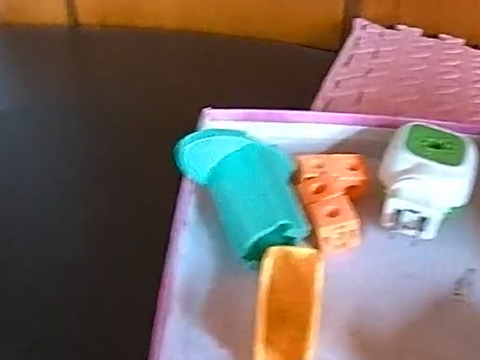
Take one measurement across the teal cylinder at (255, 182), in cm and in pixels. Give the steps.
Real size ≈ 4.9 cm
Endpoints: (214, 210), (291, 159)
Size in pixels = √((291 - 214)² + (210 - 159)²) = 92 px
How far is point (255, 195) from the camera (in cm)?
24.8
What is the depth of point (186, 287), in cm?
24.3
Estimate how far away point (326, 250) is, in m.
0.261
